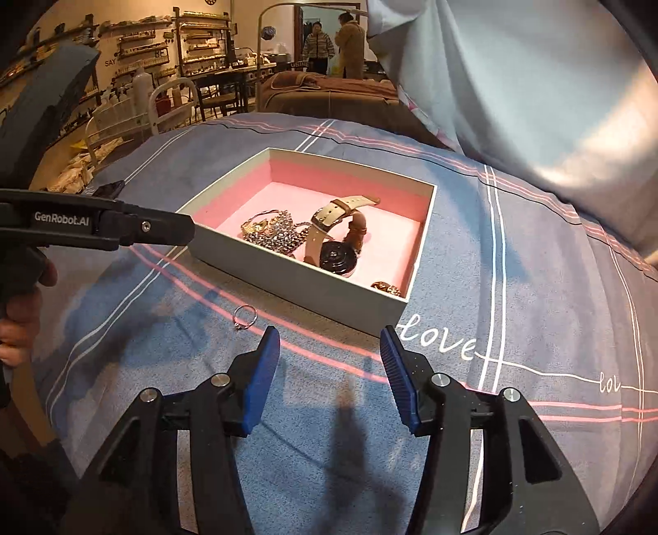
closer to camera (the point at (202, 315) vs the point at (475, 97)) ... the point at (202, 315)
the point at (215, 83) compared to the cream strap at (314, 245), nearer ... the cream strap at (314, 245)
the point at (419, 403) camera range ... 0.067 m
camera-to-pink-lined box at (288, 272) distance ... 0.162 m
3D distance between the point at (202, 315) and the pink-lined box at (288, 272) ... 0.084 m
